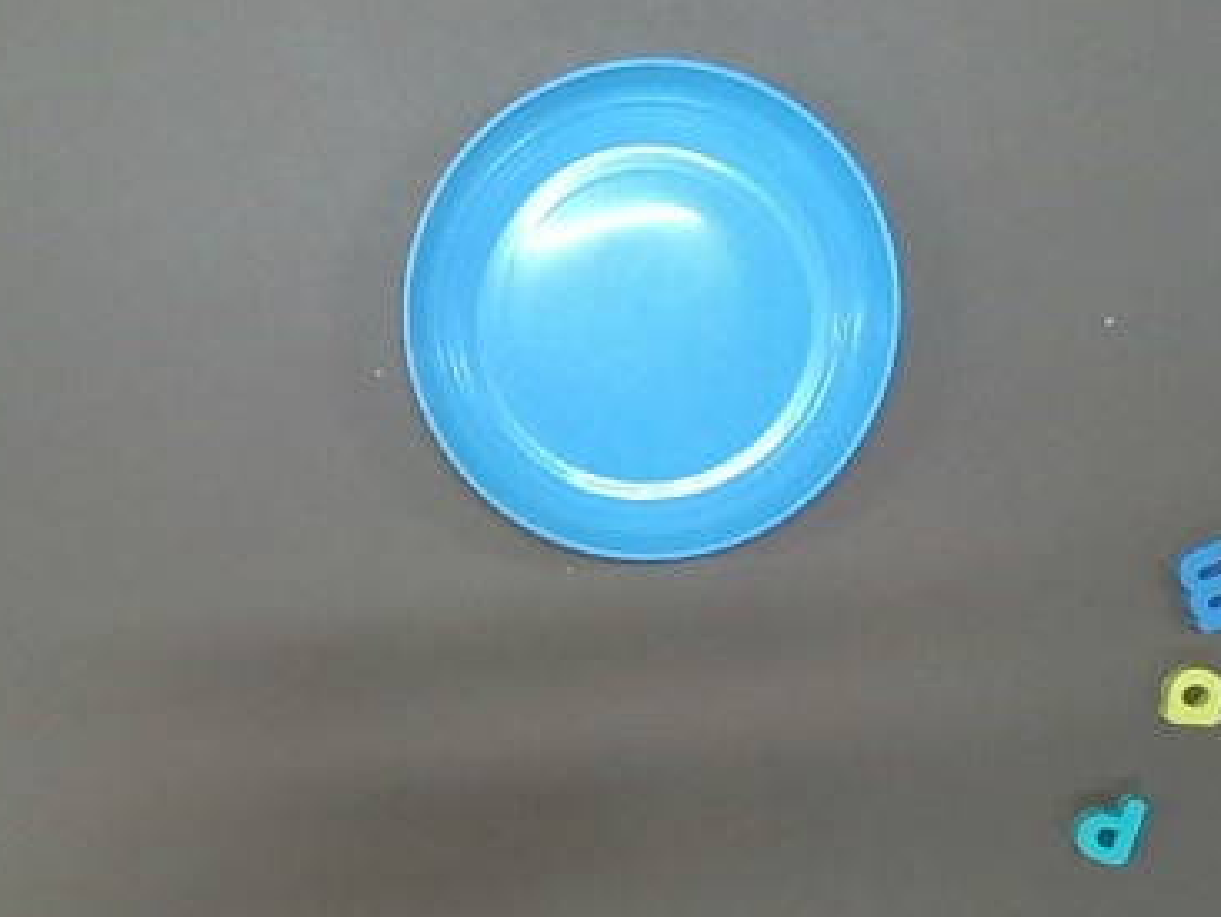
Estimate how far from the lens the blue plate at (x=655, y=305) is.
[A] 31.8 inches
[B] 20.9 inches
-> [B] 20.9 inches
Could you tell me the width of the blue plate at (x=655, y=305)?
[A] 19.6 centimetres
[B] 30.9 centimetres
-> [A] 19.6 centimetres
